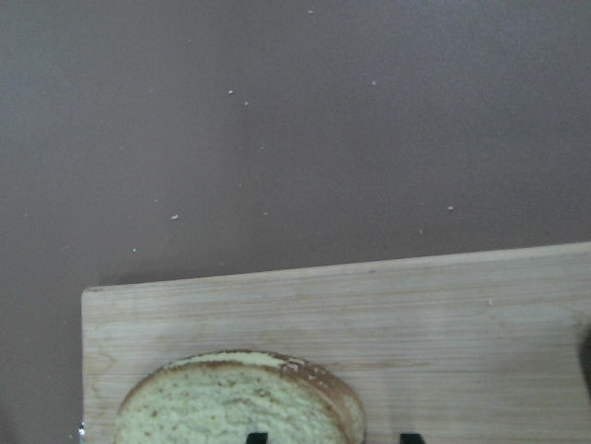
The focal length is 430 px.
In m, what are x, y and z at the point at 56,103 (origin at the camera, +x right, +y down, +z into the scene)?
(-0.144, -0.070, 0.256)

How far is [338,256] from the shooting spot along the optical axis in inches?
7.55

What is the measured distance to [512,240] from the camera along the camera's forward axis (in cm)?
17.0

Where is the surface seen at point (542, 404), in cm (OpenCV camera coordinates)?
(8.5, 6.3, 14.6)

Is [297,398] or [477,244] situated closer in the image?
[297,398]

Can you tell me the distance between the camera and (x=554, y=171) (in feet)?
0.555

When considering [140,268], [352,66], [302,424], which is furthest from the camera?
[140,268]

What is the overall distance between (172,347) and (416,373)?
0.105 metres

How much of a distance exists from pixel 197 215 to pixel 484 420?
153 millimetres

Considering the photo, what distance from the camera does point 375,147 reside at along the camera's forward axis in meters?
0.193

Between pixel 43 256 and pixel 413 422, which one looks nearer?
pixel 413 422

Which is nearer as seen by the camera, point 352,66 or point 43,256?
point 352,66

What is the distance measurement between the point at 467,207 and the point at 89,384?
190 millimetres

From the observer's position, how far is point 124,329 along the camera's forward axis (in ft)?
0.654

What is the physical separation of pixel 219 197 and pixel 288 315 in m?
0.073

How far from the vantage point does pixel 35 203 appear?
0.826 ft

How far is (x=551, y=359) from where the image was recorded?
0.481ft

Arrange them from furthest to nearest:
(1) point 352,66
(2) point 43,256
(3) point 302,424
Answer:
(2) point 43,256 → (1) point 352,66 → (3) point 302,424

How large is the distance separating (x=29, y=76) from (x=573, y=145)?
0.983 ft

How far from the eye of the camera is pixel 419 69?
191 mm

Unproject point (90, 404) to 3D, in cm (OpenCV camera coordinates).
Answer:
(-9.7, 8.7, 20.1)

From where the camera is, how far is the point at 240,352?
0.167 metres

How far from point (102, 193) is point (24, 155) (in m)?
0.066
